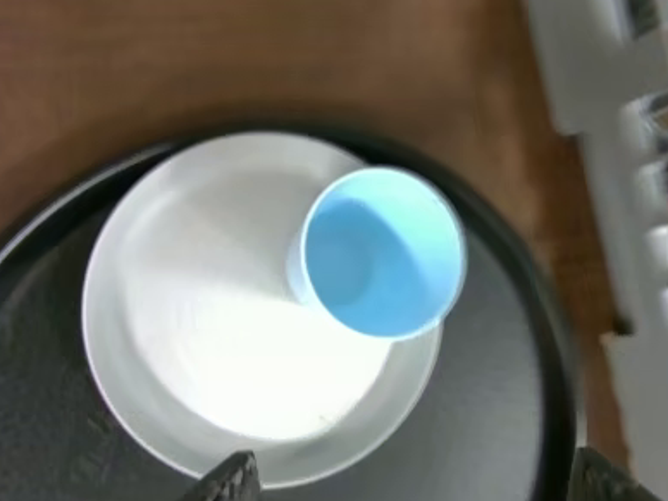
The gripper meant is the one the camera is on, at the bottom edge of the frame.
Input: The cup @ x=377, y=255: still ahead of the fingertips after they advance 9 centimeters in the direction they face? (Y/N)
Output: Y
Input: how much to nudge the hand left or right for the cup @ x=377, y=255
Use cm. Count right as positive.
Output: -2.4
